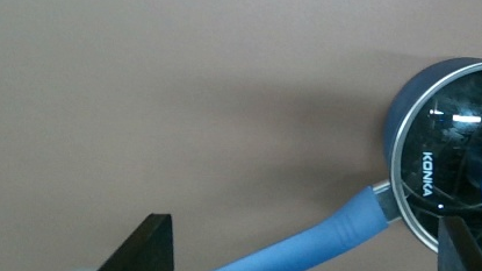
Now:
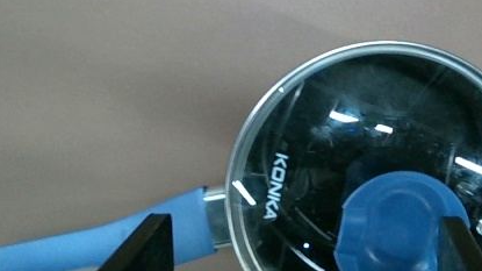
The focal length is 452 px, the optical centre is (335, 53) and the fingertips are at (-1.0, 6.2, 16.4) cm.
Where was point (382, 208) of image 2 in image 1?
out of view
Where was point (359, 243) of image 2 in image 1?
out of view
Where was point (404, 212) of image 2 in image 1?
out of view
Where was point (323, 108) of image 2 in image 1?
[447, 116]
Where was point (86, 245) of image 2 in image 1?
[314, 238]
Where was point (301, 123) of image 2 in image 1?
[435, 130]
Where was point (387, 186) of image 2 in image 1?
out of view
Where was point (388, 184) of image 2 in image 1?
out of view
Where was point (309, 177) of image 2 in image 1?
[446, 163]
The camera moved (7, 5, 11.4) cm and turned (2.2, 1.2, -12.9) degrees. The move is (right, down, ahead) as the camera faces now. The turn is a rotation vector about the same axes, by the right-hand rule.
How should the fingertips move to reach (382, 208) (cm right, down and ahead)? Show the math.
Match in image 1: out of view, so can't triangulate
Estimated depth ≈ 20.1 cm
Right of the camera = (x - centre x) · depth / focal length = (382 - 335) · 20.1 / 452 = 2.1 cm
Down from the camera = (y - centre y) · depth / focal length = (208 - 53) · 20.1 / 452 = 6.9 cm
Offset = (right, down, depth) - fingertips = (2.1, 6.9, 20.1) - (-1.0, 6.2, 16.4) = (3.1, 0.7, 3.7) cm
Between the fingers? no
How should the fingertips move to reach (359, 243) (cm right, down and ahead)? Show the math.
Match in image 1: out of view, so can't triangulate
Estimated depth ≈ 20.0 cm
Right of the camera = (x - centre x) · depth / focal length = (359 - 335) · 20.0 / 452 = 1.1 cm
Down from the camera = (y - centre y) · depth / focal length = (243 - 53) · 20.0 / 452 = 8.4 cm
Offset = (right, down, depth) - fingertips = (1.1, 8.4, 20.0) - (-1.0, 6.2, 16.4) = (2.1, 2.2, 3.6) cm
Between the fingers? no
